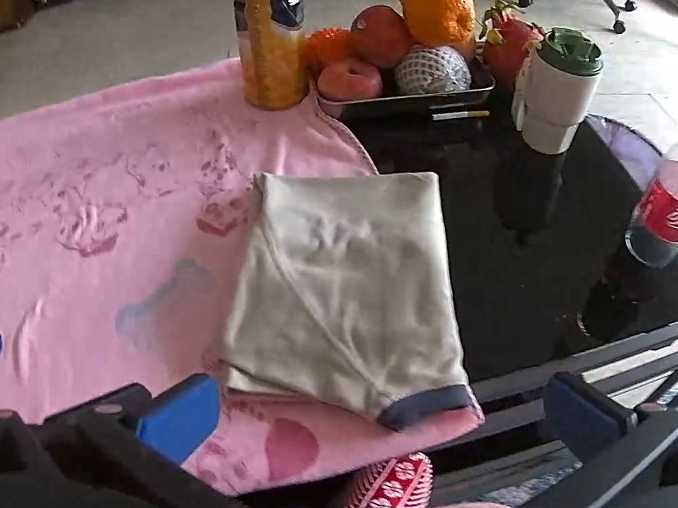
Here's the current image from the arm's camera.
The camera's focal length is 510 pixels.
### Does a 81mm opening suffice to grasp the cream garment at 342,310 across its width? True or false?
false

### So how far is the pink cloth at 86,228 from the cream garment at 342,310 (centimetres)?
32.6cm

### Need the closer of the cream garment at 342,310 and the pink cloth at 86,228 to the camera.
the cream garment

